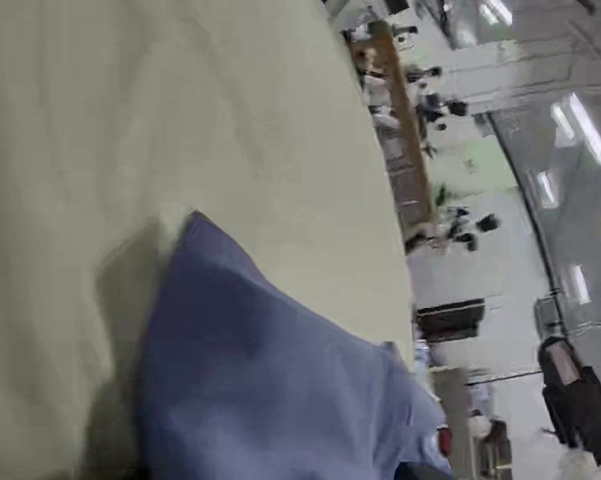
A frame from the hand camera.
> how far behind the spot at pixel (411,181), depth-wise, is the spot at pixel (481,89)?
4.17 metres.
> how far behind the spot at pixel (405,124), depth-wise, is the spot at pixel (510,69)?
4.23 metres.
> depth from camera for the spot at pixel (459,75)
6.13 metres.
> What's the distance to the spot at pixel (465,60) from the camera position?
6.11 metres.
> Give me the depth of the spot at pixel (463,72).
6.09 metres.
